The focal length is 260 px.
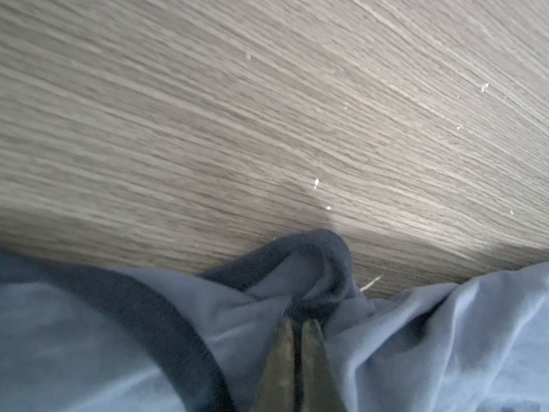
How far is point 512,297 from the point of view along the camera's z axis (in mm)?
150

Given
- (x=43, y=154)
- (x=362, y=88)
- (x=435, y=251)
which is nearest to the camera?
(x=43, y=154)

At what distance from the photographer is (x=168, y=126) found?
0.10m

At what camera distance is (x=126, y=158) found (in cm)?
9.3

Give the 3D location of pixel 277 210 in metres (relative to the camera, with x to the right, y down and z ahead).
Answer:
(0.002, 0.001, 0.112)

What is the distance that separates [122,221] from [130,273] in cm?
1.8

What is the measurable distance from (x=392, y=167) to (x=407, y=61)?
0.05m

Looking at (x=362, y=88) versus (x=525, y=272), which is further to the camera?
(x=525, y=272)

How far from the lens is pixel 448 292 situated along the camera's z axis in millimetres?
139

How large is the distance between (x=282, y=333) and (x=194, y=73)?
0.09 meters

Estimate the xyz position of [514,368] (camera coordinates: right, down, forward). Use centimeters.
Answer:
(13.8, 8.7, 14.9)

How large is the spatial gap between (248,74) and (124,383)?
0.370ft

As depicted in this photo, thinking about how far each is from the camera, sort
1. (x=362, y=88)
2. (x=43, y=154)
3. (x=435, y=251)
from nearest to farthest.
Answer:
(x=43, y=154) < (x=362, y=88) < (x=435, y=251)

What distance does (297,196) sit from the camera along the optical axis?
0.371 ft

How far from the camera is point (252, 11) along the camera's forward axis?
9.7cm

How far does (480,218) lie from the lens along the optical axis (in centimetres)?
14.8

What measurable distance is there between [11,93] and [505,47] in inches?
8.77

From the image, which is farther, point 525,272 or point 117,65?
point 525,272

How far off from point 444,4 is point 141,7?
13.7cm

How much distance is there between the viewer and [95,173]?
0.09 meters

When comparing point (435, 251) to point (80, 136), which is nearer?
point (80, 136)

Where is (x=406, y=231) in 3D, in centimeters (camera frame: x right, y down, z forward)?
(6.8, 1.2, 13.3)

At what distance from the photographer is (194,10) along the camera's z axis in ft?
0.30
